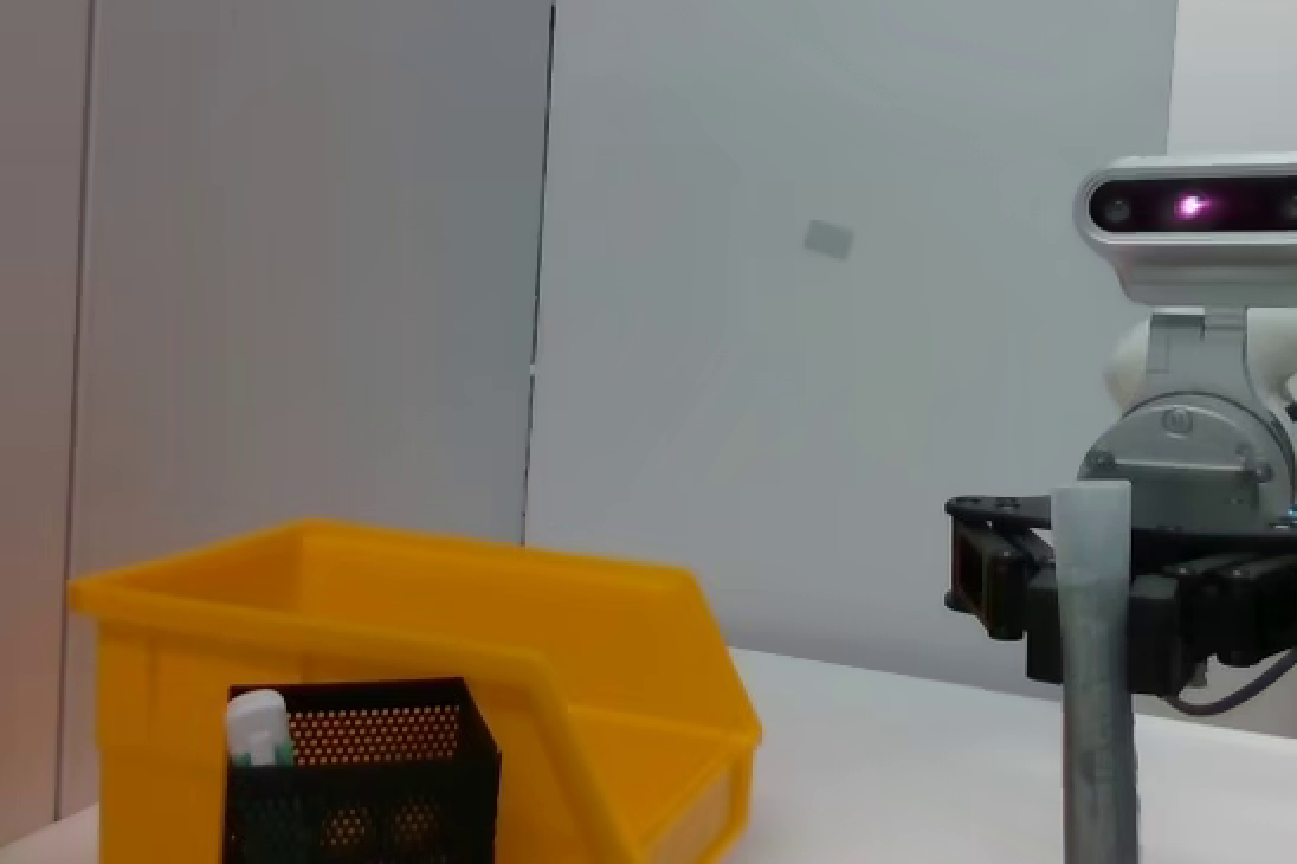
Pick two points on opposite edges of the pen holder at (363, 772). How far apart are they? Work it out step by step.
Real size ≈ 7.1 cm
Edges: (226, 770), (500, 770)
Apparent size = 500 − 226 = 274 px
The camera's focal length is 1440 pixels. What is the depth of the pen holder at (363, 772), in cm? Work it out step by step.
Distance from the camera = focal length × real size ÷ apparent size = 1440 × 7.1 ÷ 274 = 37.3 cm
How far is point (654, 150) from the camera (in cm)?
95.2
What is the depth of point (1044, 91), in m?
0.883
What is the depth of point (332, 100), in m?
0.746
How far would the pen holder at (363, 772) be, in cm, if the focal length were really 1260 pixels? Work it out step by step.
Distance from the camera = focal length × real size ÷ apparent size = 1260 × 7.1 ÷ 274 = 32.6 cm
